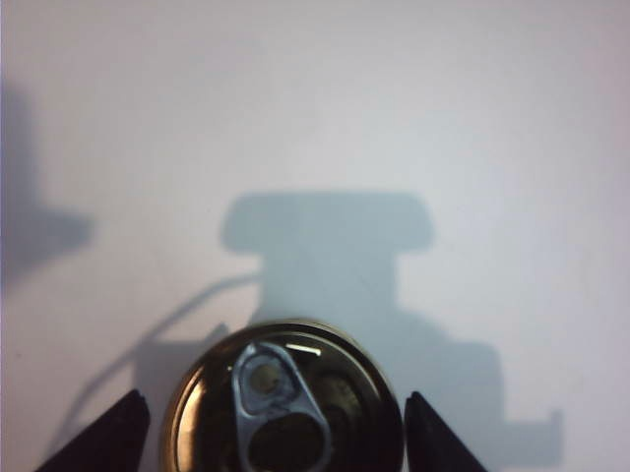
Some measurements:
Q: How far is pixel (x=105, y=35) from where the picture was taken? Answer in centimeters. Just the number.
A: 19.8
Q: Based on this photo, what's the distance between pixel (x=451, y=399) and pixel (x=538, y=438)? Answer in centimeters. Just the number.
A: 3.5
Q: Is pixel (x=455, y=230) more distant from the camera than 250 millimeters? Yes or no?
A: no
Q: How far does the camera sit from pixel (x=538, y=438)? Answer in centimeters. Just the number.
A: 16.8
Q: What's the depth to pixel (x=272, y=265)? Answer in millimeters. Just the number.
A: 180
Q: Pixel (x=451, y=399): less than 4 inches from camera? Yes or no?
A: no
